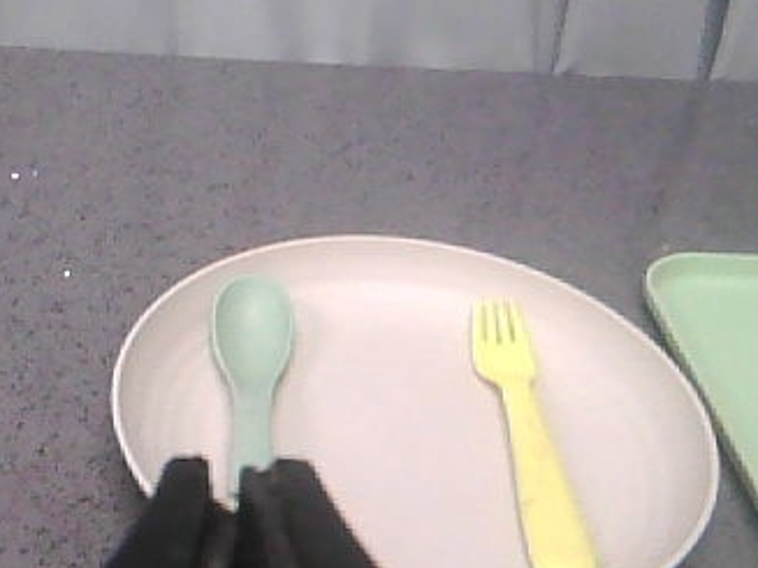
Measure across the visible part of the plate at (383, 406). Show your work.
Real size ≈ 22.3 cm
Opposite edges: (167, 293), (686, 550)
Size in pixels = √((686 - 167)² + (550 - 293)²) = 579 px
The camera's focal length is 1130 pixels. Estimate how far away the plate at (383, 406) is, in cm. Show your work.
Distance = focal length · real size / size in pixels = 1130 · 22.3 / 579 = 43.5 cm
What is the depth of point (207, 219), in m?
0.60
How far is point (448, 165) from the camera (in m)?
0.66
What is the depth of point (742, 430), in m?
0.47
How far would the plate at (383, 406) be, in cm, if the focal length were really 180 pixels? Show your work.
Distance = focal length · real size / size in pixels = 180 · 22.3 / 579 = 6.9 cm
